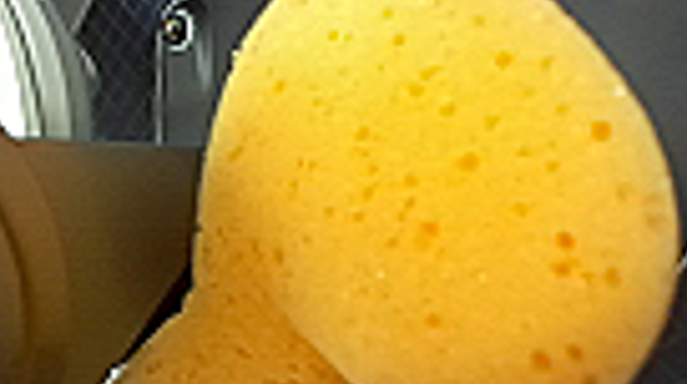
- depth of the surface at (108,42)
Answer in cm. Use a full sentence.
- The camera sees the surface at (108,42) at a depth of 106.7 centimeters.
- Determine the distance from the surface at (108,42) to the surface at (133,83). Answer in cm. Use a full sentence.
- From the surface at (108,42) to the surface at (133,83) it is 12.9 centimeters.
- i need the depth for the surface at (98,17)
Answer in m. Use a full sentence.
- The surface at (98,17) has a depth from the camera of 1.076 meters.
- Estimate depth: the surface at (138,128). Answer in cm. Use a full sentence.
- From the viewpoint of this photo, the surface at (138,128) is 105.7 centimeters away.
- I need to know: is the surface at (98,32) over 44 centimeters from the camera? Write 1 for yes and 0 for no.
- 1
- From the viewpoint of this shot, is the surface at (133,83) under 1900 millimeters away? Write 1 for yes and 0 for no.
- 1
